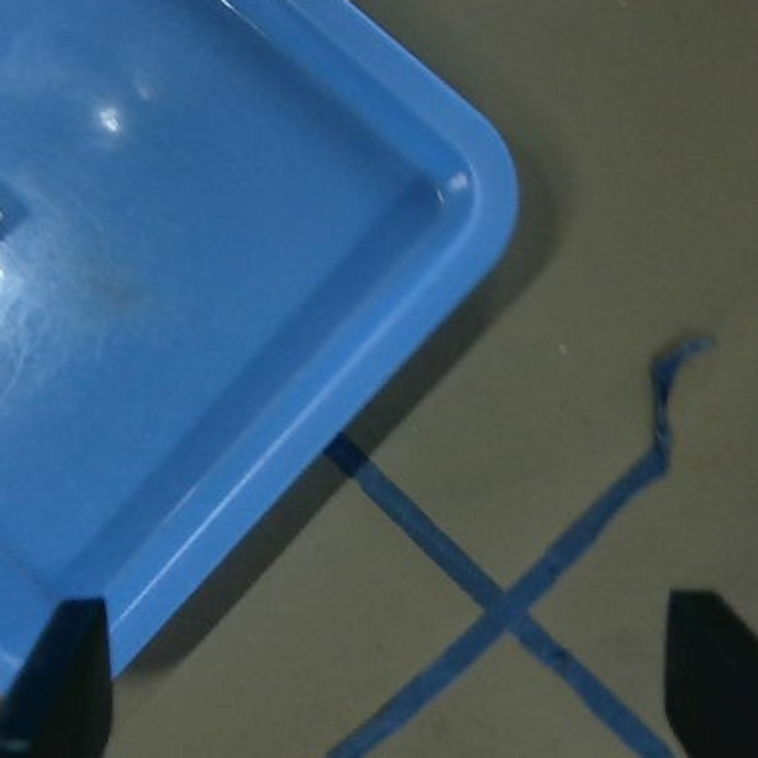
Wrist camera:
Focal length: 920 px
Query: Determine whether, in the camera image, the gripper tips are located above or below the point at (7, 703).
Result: above
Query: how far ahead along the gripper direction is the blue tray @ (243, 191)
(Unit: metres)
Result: about 0.189 m
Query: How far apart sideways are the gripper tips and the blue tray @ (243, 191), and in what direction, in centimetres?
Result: left: 3.9 cm
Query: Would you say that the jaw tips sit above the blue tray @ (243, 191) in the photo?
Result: no
